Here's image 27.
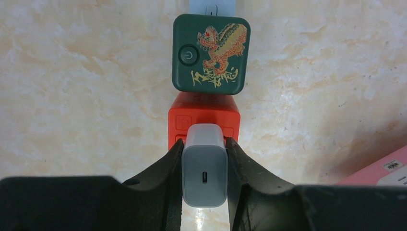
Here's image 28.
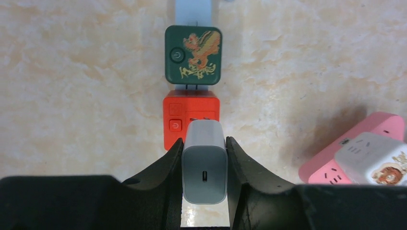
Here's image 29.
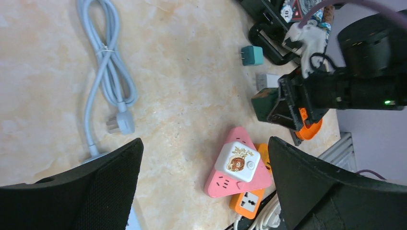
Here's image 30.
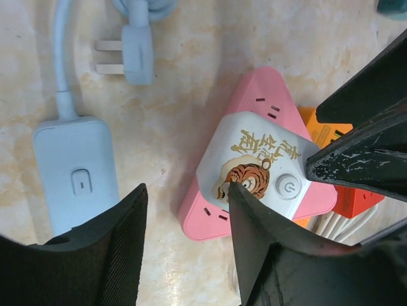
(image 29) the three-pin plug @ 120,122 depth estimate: 12in.
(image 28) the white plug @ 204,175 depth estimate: 5in.
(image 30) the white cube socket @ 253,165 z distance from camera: 6in.
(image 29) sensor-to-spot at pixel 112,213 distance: 4in.
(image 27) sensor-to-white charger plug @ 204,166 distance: 5in.
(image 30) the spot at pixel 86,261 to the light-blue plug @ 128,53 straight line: 5in.
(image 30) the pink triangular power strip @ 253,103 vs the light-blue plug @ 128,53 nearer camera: The light-blue plug.
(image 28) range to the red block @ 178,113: 8in.
